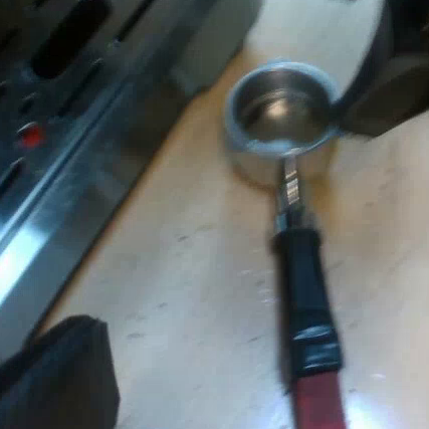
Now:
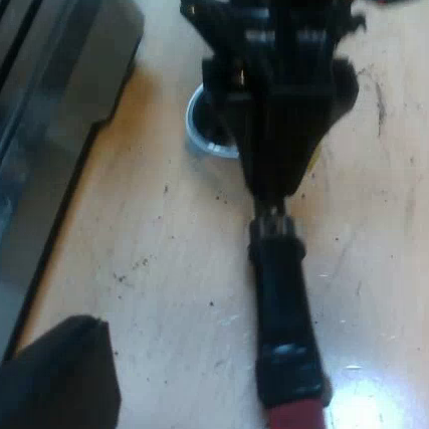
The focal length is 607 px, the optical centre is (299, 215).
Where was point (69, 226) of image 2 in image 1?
[149, 174]
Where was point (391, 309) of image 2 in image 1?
[427, 331]
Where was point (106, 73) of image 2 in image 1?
[220, 44]
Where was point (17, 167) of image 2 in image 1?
[125, 108]
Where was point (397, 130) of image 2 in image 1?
out of view
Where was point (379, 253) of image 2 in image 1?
[428, 275]
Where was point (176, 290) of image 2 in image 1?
[232, 259]
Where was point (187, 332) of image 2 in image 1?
[233, 299]
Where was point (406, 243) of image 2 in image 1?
out of view
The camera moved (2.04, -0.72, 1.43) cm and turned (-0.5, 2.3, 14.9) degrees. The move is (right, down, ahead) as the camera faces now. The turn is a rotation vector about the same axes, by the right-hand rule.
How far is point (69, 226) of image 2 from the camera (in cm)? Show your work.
In image 1: (149, 174)
Lens distortion: small
Without the rotation = (149, 174) rotated by (0.5, -2.3, -14.9) degrees = (117, 212)
Parallax in x = 117 − 69 = 48 px
Pixels from centre = 117 − 299 = -182 px
Depth = (focal length × move right − pixels from centre × move ahead) / parallax = (607 × 2.04 − (-182) × 1.43) / 48 = (1238.28 − (-260.26)) / 48 = 1498.54 / 48 = 31.2 cm
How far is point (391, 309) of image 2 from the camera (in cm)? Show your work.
In image 1: (427, 331)
Lens distortion: small
Without the rotation = (427, 331) rotated by (0.5, -2.3, -14.9) degrees = (426, 291)
Parallax in x = 426 − 391 = 35 px
Pixels from centre = 426 − 299 = 127 px
Depth = (focal length × move right − pixels from centre × move ahead) / parallax = (607 × 2.04 − 127 × 1.43) / 35 = (1238.28 − 181.61) / 35 = 1056.67 / 35 = 30.2 cm
